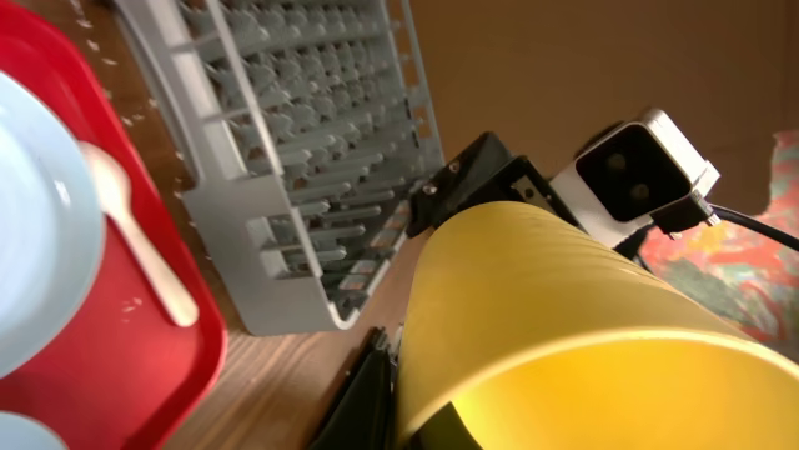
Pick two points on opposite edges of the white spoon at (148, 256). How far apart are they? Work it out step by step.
Real span ≈ 15.1 cm
Edges: (88, 143), (185, 326)
Apparent span = √((185 - 88)² + (326 - 143)²) = 207 px
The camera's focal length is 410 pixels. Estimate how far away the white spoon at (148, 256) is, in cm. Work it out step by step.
Depth = focal length · real span / apparent span = 410 · 15.1 / 207 = 29.9 cm
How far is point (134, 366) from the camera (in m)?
0.293
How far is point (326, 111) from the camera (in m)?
0.544
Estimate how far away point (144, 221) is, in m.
0.305
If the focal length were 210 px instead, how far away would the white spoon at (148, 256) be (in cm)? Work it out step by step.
Depth = focal length · real span / apparent span = 210 · 15.1 / 207 = 15.3 cm
